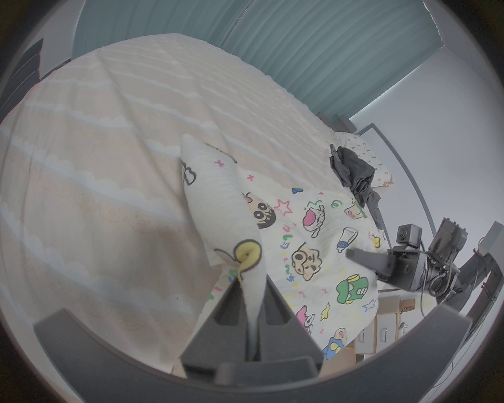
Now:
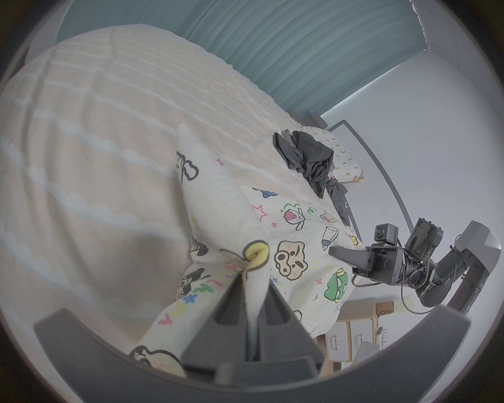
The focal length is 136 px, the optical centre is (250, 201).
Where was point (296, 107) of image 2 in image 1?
[325, 110]
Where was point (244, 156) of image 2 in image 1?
[324, 185]
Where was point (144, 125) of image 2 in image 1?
[278, 171]
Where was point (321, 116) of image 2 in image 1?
[350, 119]
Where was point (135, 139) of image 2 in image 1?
[281, 185]
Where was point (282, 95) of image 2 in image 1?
[312, 100]
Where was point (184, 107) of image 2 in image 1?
[284, 145]
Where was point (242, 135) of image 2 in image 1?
[317, 164]
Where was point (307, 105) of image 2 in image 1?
[336, 109]
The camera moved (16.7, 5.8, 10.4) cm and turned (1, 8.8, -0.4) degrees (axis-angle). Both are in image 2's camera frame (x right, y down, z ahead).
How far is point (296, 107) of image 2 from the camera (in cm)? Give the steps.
Same point in image 1: (325, 110)
Lens distortion: too large to triangulate
Estimated depth ≈ 146.1 cm
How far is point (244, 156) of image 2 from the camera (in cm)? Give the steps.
Same point in image 1: (324, 185)
Lens distortion: too large to triangulate
Estimated depth ≈ 28.3 cm
